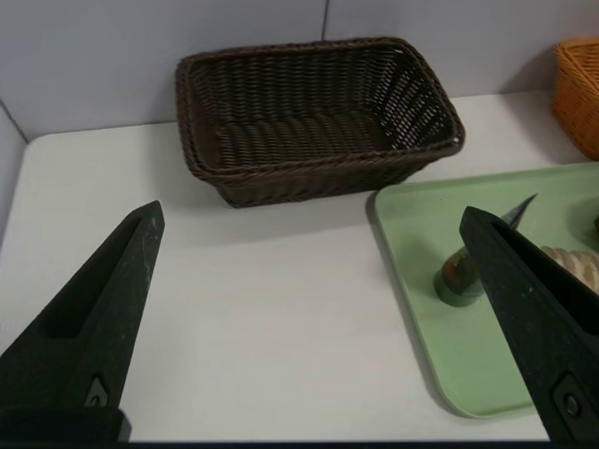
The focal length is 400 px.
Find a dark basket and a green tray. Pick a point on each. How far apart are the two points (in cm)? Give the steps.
Dark basket: pixel (315, 119), depth ~ 55.8 cm
Green tray: pixel (418, 207), depth ~ 48.8 cm
Offset across the image ~ 17.3 cm
Depth offset = 55.8 - 48.8 = 7.0 cm
Straight-line distance = sqrt(offset across the image**2 + depth offset**2) = sqrt(17.3**2 + 7.0**2) = 18.7 cm
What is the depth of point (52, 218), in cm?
47.0
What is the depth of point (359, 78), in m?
0.533
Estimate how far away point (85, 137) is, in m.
0.544
